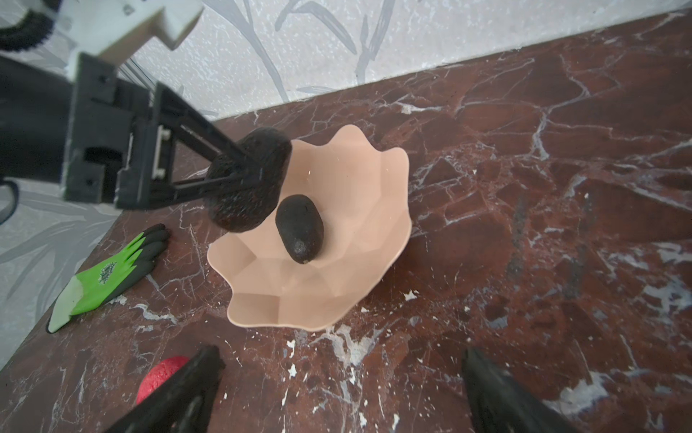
Prompt: how far apart the spot located at [112, 270] and the peach fruit bowl located at [337, 270]
(in millimetres) Number only.
Response: 450

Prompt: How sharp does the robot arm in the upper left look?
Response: Blurry and out of focus

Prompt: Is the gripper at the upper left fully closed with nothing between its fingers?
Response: No, its fingers are partly open around a dark, rounded object.

Prompt: Distance of the spot located at [112, 270] from the lens? (in millimetres) Number only.
Response: 450

Prompt: Is the point at [485, 409] more in the foreground than the peach fruit bowl located at [337, 270]? Write 1 for yes and 0 for no.
Response: 1

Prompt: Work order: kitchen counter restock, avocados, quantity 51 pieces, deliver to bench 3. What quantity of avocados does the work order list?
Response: 51 pieces

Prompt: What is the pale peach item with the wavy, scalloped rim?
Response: A bowl

